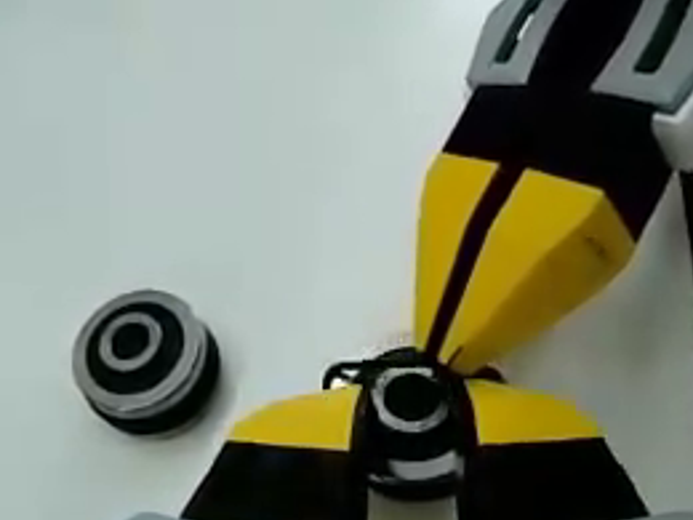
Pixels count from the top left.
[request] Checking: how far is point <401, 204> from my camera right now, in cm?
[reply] Around 20.0 centimeters.
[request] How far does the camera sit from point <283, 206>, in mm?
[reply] 208 millimeters from the camera.
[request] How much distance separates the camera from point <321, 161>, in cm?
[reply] The camera is 22.2 centimeters from point <321, 161>.
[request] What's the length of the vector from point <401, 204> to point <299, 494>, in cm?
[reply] Just about 13.5 centimeters.
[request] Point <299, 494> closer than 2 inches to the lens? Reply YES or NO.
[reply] NO
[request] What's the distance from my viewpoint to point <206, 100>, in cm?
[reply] Point <206, 100> sits about 26.4 centimeters away.
